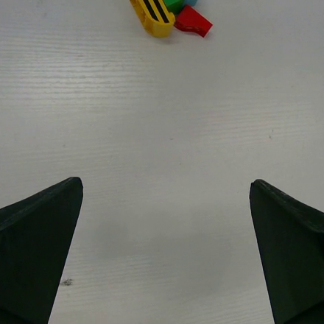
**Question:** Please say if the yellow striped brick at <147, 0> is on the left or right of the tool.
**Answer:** left

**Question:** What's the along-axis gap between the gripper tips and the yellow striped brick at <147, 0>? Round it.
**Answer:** Close to 18 cm.

